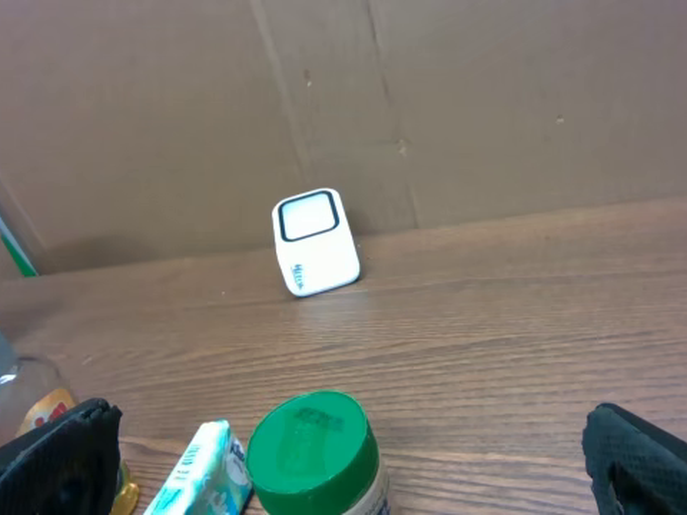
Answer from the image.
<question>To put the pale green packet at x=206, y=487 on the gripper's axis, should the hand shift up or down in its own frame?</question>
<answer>down</answer>
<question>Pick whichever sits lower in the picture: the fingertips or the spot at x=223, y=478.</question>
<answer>the spot at x=223, y=478</answer>
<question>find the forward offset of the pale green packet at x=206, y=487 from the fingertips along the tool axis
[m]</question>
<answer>0.120 metres</answer>
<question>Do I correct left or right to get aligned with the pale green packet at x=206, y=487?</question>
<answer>left</answer>
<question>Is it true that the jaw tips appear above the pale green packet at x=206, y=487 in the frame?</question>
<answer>yes</answer>
